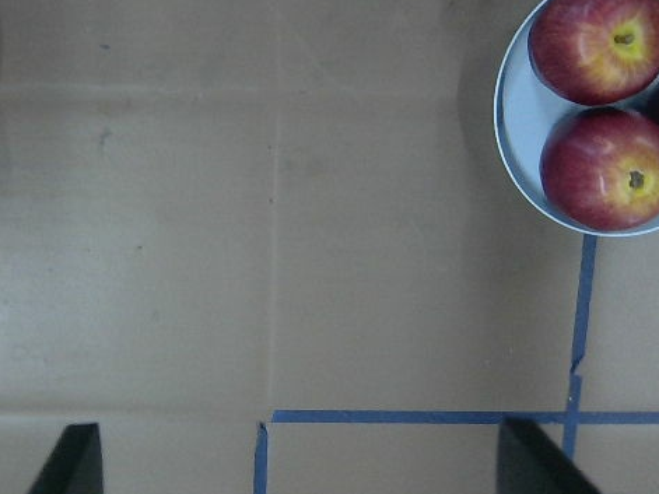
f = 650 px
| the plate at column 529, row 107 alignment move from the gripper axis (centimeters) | right 18.3 and up 9.7 |
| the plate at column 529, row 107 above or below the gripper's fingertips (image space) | above |
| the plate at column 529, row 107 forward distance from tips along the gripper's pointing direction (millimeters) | 299 |
